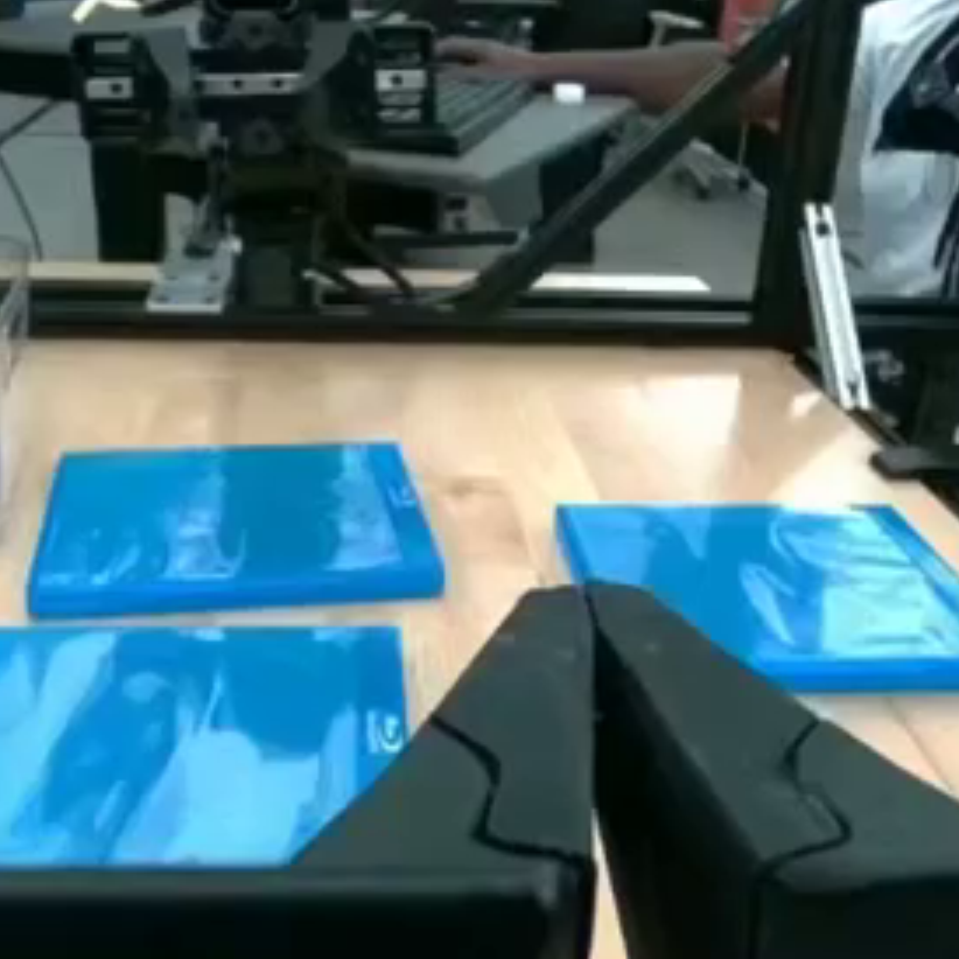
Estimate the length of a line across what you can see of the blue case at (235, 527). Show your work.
Actual span ≈ 17.0 cm
Edge pixels: (40, 536), (425, 520)
Apparent span = sqrt((425 - 40)^2 + (536 - 520)^2) = 385 px
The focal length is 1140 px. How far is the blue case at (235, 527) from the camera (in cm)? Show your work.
Depth = focal length * actual span / apparent span = 1140 * 17.0 / 385 = 50.3 cm
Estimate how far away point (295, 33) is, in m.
0.58
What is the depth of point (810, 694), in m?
0.43
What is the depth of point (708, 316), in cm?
83.6
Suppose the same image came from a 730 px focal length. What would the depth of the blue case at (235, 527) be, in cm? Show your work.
Depth = focal length * actual span / apparent span = 730 * 17.0 / 385 = 32.2 cm
